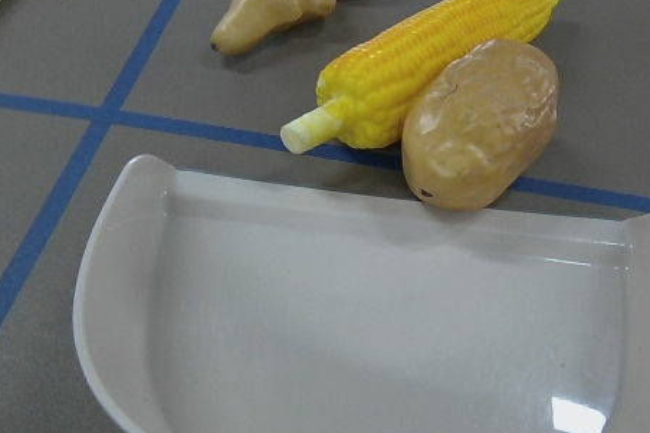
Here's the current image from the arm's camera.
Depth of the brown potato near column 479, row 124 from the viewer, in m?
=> 0.278 meters
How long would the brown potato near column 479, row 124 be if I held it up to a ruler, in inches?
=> 3.4 inches
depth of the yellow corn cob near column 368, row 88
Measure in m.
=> 0.297 meters
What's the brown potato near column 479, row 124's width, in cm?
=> 5.6 centimeters
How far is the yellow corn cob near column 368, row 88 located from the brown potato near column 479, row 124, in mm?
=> 54 millimeters
